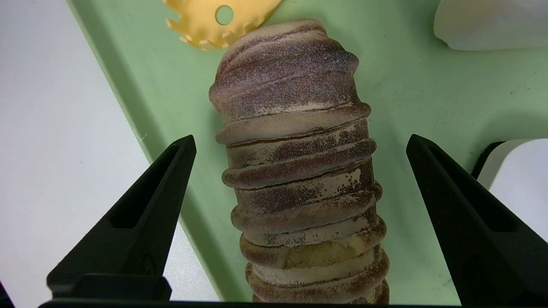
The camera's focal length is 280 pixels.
The distance from the camera to the point at (69, 172) exceeds that to the point at (213, 87) by 4.5 centimetres.
The root at (299, 171) sits 10.9 centimetres from the camera.
Looking at the point at (338, 68) and the point at (421, 62), the one further back is the point at (421, 62).
Looking through the camera, the point at (87, 123) is about 16.4 centimetres away.
The Euclidean distance from the root at (299, 171) to the point at (87, 123) measures 13.5 centimetres.
